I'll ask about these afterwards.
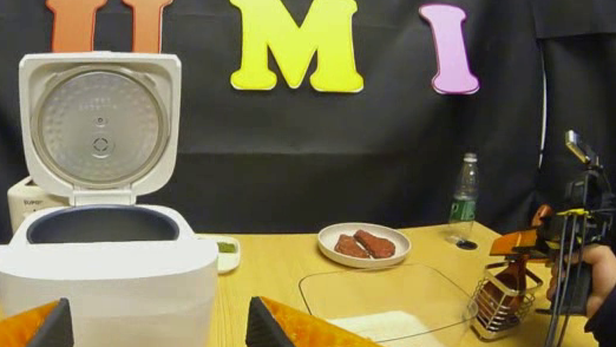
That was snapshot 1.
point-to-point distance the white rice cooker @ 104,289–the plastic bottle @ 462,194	708mm.
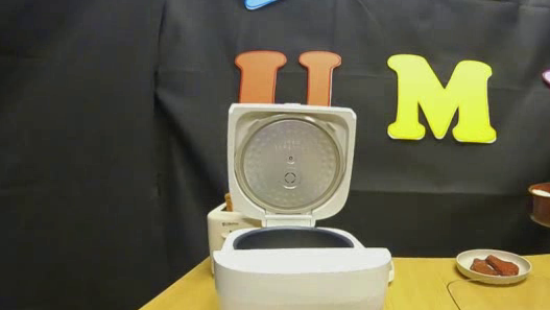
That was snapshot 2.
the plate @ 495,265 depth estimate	604mm.
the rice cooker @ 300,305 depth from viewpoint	320mm.
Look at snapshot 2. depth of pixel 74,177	689mm.
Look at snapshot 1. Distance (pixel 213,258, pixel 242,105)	575mm.
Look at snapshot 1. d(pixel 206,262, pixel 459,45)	939mm.
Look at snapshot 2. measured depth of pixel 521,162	774mm.
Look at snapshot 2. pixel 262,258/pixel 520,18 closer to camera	Pixel 262,258.
